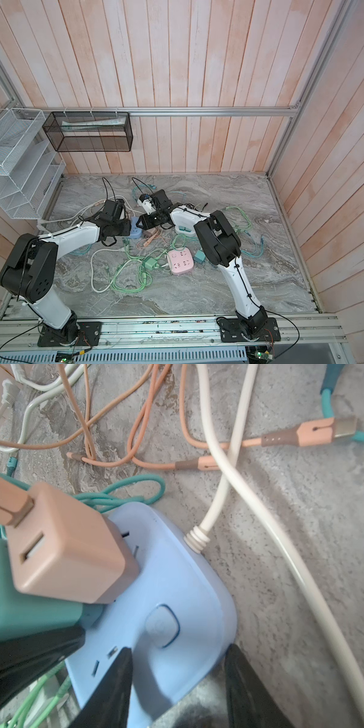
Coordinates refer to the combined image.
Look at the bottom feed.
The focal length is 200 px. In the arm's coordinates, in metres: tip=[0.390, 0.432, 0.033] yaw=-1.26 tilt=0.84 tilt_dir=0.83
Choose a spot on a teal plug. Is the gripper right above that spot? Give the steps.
Teal plug: at (22, 606)
Spot straight below the gripper: (171, 658)
Gap right in the picture ~ -0.036 m
Gap up in the picture ~ 0.023 m
Picture right, in the arm's axes = (cos(yaw), sin(yaw)) = (cos(-1.26), sin(-1.26)) = (0.306, -0.952)
Picture up, in the arm's axes = (-sin(yaw), cos(yaw)) = (0.952, 0.306)
Move = gap right * picture right + gap up * picture up = -0.036 * (0.306, -0.952) + 0.023 * (0.952, 0.306) = (0.011, 0.041) m
New position = tip + move = (0.390, 0.432) + (0.011, 0.041) = (0.401, 0.473) m
Distance to move = sqrt(0.011**2 + 0.041**2) = 0.042 m
Lined up (within 0.02 m)? 0.042 >= 0.02, so no
